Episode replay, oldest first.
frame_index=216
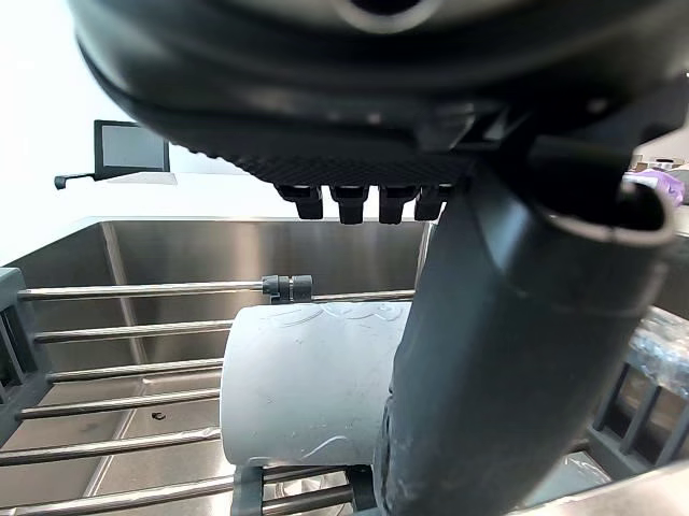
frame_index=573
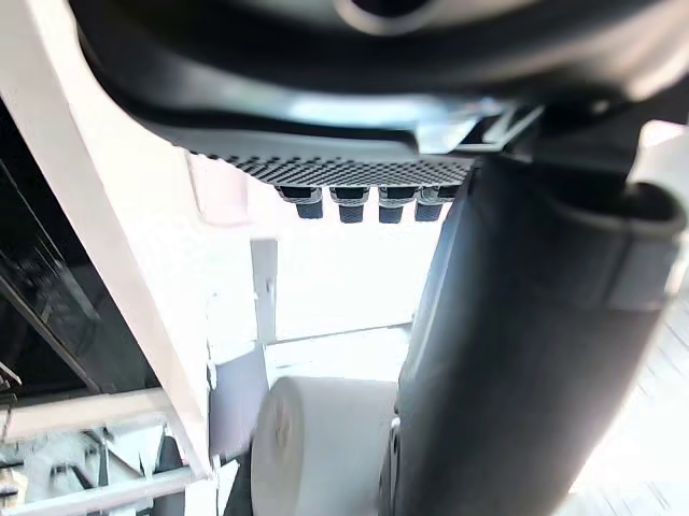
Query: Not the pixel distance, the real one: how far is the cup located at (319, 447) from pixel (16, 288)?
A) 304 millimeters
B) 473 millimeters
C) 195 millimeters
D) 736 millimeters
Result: B) 473 millimeters
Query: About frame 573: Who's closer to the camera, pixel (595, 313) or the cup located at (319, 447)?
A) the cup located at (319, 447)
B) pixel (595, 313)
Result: B) pixel (595, 313)
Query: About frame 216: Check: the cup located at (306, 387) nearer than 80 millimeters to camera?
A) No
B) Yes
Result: A) No
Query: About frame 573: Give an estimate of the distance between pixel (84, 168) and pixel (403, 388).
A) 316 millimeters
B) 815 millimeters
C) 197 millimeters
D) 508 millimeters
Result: A) 316 millimeters
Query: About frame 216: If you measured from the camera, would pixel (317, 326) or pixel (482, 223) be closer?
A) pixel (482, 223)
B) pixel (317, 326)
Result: A) pixel (482, 223)
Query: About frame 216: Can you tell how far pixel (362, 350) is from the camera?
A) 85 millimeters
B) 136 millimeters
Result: B) 136 millimeters
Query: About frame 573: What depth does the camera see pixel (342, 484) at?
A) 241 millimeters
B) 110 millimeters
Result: B) 110 millimeters
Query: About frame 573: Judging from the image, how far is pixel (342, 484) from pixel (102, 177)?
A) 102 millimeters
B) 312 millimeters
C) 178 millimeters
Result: B) 312 millimeters
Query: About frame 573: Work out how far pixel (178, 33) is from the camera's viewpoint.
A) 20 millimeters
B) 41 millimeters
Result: B) 41 millimeters
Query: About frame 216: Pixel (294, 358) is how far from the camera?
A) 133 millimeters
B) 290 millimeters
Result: A) 133 millimeters
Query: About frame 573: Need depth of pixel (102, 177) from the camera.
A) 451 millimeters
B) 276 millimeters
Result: B) 276 millimeters
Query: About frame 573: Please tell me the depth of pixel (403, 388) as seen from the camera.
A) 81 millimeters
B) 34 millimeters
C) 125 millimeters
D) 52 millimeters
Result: A) 81 millimeters
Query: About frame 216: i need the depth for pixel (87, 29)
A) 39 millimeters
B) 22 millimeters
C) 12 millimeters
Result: A) 39 millimeters
